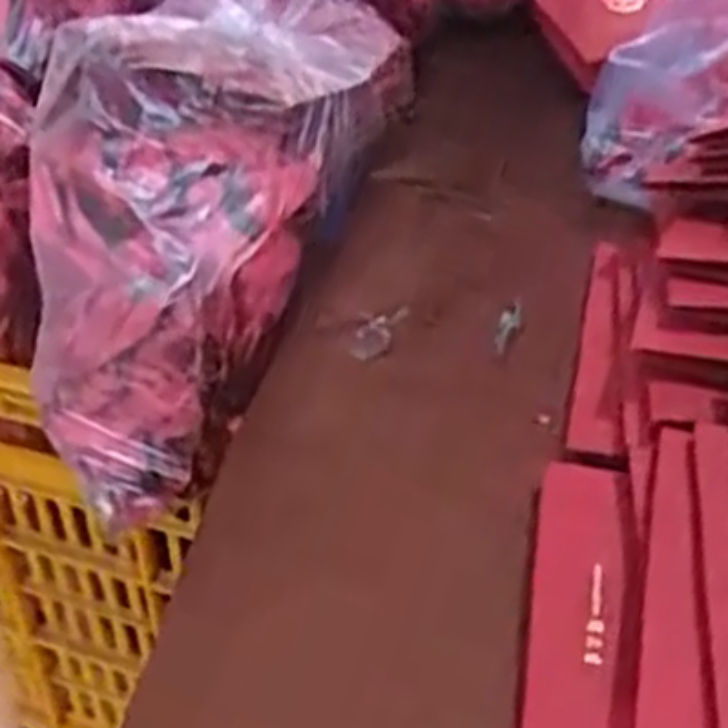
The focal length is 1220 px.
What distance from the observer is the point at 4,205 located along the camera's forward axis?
0.713 meters

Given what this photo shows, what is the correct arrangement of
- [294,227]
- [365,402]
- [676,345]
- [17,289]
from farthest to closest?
[17,289] > [294,227] > [365,402] > [676,345]

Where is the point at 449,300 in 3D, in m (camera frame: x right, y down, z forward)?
(0.040, -0.030, 0.577)

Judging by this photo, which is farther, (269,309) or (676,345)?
(269,309)

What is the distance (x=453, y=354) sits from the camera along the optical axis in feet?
1.852

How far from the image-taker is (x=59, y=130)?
0.634 meters

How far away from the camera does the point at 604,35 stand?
76.7 centimetres

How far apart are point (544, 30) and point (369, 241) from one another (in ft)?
0.789

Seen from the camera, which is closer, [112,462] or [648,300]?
[648,300]

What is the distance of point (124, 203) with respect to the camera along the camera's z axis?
60.7 centimetres

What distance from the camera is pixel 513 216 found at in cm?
66.9

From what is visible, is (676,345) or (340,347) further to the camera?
(340,347)

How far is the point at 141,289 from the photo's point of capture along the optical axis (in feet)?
2.011

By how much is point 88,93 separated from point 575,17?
33.2 centimetres

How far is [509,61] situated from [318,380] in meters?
0.307

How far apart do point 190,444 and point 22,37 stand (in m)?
0.299

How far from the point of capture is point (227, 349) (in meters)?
0.632

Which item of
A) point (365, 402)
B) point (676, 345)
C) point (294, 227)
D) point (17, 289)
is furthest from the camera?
point (17, 289)

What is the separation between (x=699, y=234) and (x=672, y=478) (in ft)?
0.396

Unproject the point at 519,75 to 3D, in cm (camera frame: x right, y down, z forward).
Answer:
(9.8, -18.3, 76.7)

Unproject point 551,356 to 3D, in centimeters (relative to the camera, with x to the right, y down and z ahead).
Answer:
(8.3, -0.3, 54.2)

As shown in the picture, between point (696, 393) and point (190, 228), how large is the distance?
256 mm

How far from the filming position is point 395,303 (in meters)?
0.583
